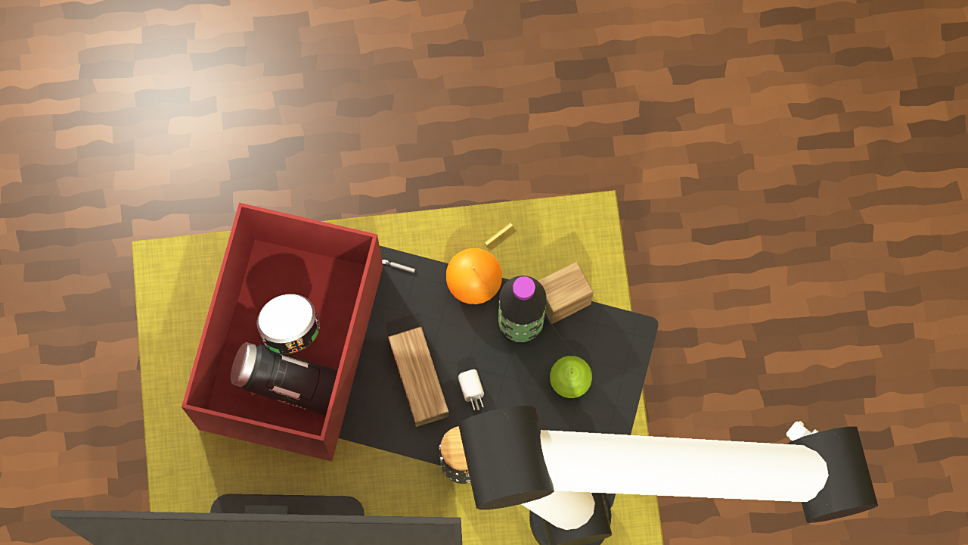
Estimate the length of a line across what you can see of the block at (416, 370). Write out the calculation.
Physical size ≈ 13.7 cm
Edge pixels: (404, 331), (432, 421)
Apparent size = √((432 - 404)² + (421 - 331)²) = 94 px
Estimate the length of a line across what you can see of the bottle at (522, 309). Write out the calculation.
Physical size ≈ 6.3 cm
Edge pixels: (499, 307), (544, 312)
Apparent size = √((544 - 499)² + (312 - 307)²) = 45 px
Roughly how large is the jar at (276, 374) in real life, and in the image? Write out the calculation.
Physical size ≈ 14.5 cm
Edge pixels: (233, 361), (331, 392)
Apparent size = √((331 - 233)² + (392 - 361)²) = 103 px
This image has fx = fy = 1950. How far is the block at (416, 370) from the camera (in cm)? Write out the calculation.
Distance = focal length × physical size / apparent size = 1950 × 13.7 / 94 = 284.2 cm
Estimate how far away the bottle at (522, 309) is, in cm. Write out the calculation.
Distance = focal length × physical size / apparent size = 1950 × 6.3 / 45 = 273.0 cm
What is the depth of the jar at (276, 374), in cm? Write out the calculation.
Distance = focal length × physical size / apparent size = 1950 × 14.5 / 103 = 274.5 cm
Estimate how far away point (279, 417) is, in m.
2.826
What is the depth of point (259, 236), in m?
2.871
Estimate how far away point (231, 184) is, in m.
3.698
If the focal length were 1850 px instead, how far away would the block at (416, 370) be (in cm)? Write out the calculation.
Distance = focal length × physical size / apparent size = 1850 × 13.7 / 94 = 269.6 cm
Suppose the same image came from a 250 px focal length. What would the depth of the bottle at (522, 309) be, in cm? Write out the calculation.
Distance = focal length × physical size / apparent size = 250 × 6.3 / 45 = 35.0 cm
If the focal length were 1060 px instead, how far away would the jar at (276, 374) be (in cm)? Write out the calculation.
Distance = focal length × physical size / apparent size = 1060 × 14.5 / 103 = 149.2 cm
